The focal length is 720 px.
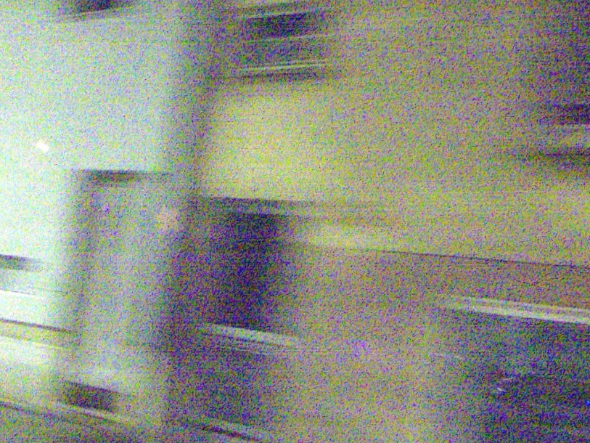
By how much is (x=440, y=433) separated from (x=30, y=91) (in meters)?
5.45

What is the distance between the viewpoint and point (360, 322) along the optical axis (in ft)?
18.7

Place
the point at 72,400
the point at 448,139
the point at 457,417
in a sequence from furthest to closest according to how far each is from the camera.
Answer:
the point at 72,400, the point at 448,139, the point at 457,417

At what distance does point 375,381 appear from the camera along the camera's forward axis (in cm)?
554

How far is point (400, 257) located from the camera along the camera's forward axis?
5.66 metres

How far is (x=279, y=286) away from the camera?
6329 millimetres

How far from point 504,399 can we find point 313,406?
1.46m

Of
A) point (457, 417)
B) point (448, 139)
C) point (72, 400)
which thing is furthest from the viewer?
point (72, 400)

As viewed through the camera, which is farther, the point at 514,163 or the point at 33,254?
the point at 33,254

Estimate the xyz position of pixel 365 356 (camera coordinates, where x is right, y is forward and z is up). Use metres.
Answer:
(0.55, 5.62, -1.02)

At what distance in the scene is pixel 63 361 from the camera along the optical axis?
700 cm

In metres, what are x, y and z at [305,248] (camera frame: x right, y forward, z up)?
(0.08, 6.02, -0.22)

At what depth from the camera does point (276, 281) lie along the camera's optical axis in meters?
6.38

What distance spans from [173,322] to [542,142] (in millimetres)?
3400

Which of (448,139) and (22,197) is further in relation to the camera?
(22,197)

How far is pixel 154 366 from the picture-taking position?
6373 millimetres

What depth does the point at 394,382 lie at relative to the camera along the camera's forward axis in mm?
5486

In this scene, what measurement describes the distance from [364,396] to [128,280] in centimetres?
268

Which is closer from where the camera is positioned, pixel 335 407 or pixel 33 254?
pixel 335 407

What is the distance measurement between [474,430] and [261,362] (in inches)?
77.4

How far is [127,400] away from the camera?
6.81 meters

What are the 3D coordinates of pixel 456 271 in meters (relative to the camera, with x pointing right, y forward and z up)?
(1.20, 5.48, -0.36)

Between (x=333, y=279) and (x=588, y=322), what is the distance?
1.88 meters
